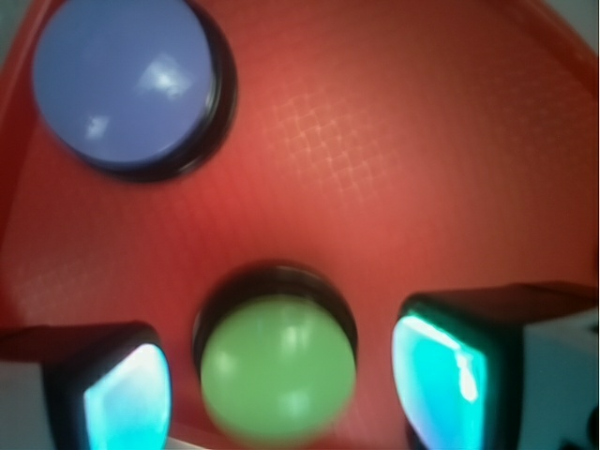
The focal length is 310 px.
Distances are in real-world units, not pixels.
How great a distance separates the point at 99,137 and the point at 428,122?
0.166 meters

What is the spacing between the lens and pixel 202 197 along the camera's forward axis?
0.529 ft

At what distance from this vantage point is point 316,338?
148 mm

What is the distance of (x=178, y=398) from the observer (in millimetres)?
178

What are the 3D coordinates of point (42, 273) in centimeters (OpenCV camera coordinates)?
(-13.2, 2.4, 15.9)

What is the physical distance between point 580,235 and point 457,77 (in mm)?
141

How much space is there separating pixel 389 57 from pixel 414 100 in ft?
0.089

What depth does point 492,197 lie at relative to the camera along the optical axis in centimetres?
18.1

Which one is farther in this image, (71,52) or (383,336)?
(383,336)

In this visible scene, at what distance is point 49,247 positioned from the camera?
158 mm

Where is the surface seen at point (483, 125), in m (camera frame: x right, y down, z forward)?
(0.116, -0.061, 0.174)

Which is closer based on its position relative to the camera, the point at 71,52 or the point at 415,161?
the point at 71,52

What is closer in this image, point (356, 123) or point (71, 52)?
point (71, 52)

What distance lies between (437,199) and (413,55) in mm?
81

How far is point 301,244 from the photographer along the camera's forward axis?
0.170 meters

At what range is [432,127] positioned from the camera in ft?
0.561

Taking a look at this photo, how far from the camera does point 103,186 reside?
15.6 centimetres

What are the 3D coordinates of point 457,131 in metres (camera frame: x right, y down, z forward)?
(0.099, -0.056, 0.173)

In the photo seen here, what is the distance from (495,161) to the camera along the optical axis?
17.8 centimetres

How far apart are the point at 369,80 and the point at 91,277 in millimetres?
184

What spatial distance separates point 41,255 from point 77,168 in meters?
0.052
